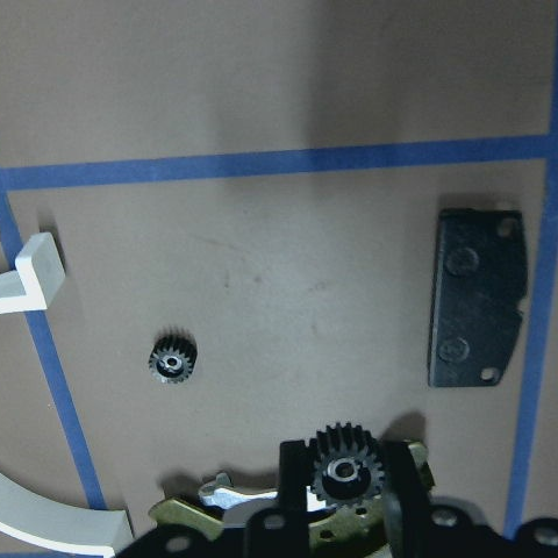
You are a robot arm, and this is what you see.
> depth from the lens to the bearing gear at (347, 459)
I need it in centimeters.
14.8 cm
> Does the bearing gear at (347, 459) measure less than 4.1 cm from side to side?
Yep
